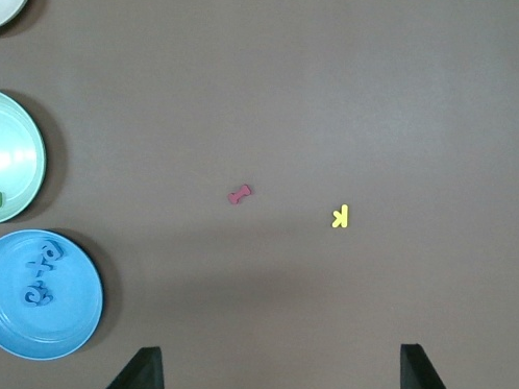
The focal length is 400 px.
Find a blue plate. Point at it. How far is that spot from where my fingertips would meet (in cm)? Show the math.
Where the fingertips would meet: pixel (283, 350), depth ≈ 16.4 cm
Blue plate: pixel (38, 285), depth ≈ 60.5 cm
Ahead = object depth − fingertip depth = 60.5 − 16.4 = 44.1 cm
Right of the fingertips ≈ -40.1 cm
Down from the fingertips ≈ 6.3 cm
Total distance = √(ahead² + right² + down²) = √(44.1² + (-40.1)² + 6.3²) = 59.9 cm
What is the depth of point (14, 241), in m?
0.596
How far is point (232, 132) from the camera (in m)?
0.583
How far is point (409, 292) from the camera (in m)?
0.598
